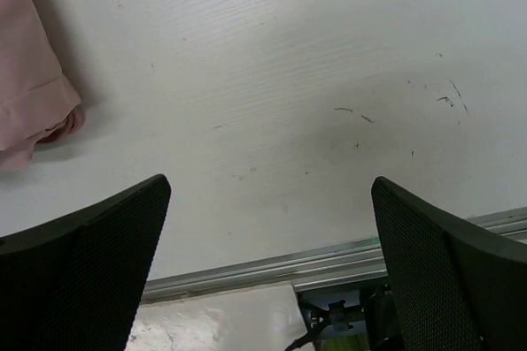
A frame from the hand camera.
how much further forward from the jaw tips to the pink cloth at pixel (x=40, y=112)
A: 54 mm
B: 170 mm
C: 95 mm
D: 30 mm
C
How far is the pink cloth displaced sideways from the gripper fingers?
A: left by 174 mm
B: right by 174 mm
A
